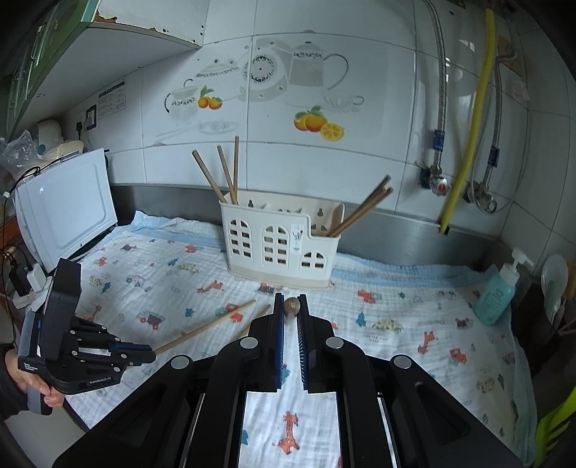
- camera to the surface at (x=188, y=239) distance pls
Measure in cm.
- around 49.6 cm
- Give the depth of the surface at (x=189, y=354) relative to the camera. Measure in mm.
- around 255 mm
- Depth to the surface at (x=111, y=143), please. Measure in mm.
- around 498 mm
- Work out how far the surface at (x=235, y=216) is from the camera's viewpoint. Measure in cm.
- around 34.0 cm
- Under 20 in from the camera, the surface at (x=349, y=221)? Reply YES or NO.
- YES
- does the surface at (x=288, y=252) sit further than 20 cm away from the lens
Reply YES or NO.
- YES
